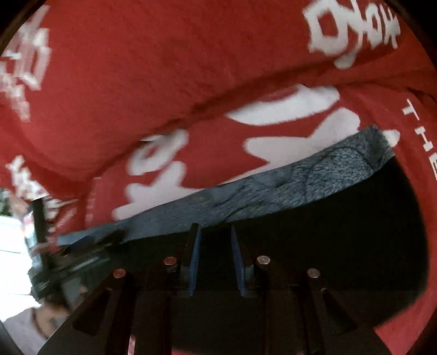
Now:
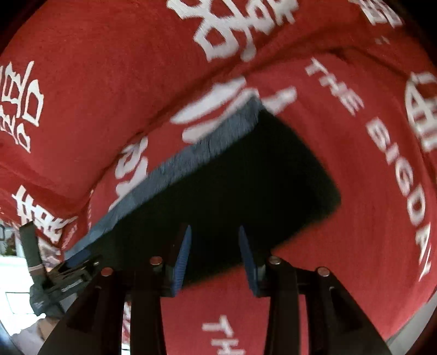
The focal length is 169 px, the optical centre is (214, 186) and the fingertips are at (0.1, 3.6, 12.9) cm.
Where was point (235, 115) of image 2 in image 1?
[348, 150]
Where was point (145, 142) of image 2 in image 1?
[183, 138]
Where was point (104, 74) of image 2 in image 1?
[154, 27]
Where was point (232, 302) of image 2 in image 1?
out of view
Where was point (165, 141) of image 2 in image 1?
[217, 145]
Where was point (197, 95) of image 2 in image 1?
[272, 91]
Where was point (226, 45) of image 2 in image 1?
[335, 40]
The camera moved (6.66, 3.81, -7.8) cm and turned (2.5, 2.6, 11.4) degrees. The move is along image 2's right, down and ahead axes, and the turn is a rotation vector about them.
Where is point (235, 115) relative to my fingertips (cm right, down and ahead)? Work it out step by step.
Match in image 1: (348, 150)
Lens distortion: too large to triangulate
Estimated depth ~ 18.5 cm
Right of the camera ~ 2.4 cm
Down from the camera ~ -8.2 cm
Offset = (right, down, depth) - fingertips = (2.4, -8.2, 18.5) - (0.1, 3.6, 12.9) = (2.3, -11.8, 5.6) cm
Between the fingers? no
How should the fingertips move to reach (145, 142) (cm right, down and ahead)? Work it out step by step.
Match in image 1: (183, 138)
Lens distortion: too large to triangulate
Estimated depth ~ 28.6 cm
Right of the camera ~ -12.7 cm
Down from the camera ~ -8.0 cm
Offset = (right, down, depth) - fingertips = (-12.7, -8.0, 28.6) - (0.1, 3.6, 12.9) = (-12.8, -11.6, 15.7) cm
Between the fingers? no
